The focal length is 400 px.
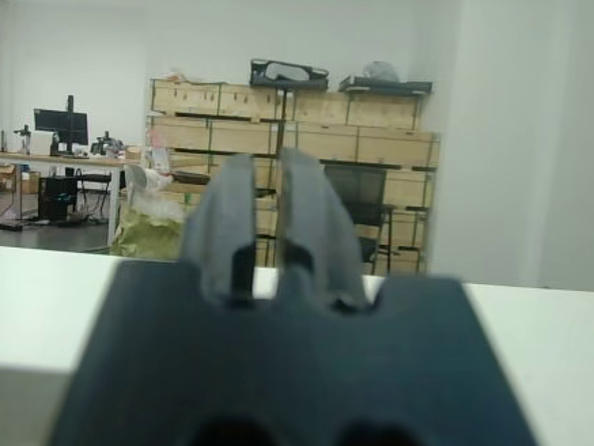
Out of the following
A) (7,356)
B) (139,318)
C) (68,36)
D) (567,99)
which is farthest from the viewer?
(68,36)

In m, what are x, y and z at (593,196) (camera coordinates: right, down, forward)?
(1.606, -0.148, 2.285)

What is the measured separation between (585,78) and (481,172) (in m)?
0.71

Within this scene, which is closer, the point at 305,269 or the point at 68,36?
the point at 305,269

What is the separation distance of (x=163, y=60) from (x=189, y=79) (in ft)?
1.00

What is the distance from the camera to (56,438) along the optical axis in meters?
0.04

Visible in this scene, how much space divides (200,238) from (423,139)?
2553 millimetres

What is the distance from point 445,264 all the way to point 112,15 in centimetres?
447.0

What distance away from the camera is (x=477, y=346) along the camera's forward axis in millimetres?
61

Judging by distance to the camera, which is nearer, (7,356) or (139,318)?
(139,318)

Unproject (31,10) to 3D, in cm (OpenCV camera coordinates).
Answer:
(-318.9, -256.0, 442.0)

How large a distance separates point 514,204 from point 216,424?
8.717 ft

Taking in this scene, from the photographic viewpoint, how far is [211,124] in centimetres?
267.2

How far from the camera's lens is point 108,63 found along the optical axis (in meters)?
4.44

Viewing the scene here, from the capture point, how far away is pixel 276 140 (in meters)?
2.69

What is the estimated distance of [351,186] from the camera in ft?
7.83

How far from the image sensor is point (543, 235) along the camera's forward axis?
7.727 feet

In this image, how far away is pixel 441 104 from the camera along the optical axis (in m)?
2.44

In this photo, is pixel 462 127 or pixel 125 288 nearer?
pixel 125 288

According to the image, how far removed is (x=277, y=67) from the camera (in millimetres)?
2574

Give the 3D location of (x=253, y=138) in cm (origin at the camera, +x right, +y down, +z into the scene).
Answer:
(-29.7, -58.2, 269.4)

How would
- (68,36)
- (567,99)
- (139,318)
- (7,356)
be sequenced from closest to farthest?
(139,318) < (7,356) < (567,99) < (68,36)

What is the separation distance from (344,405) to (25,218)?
15.219 ft
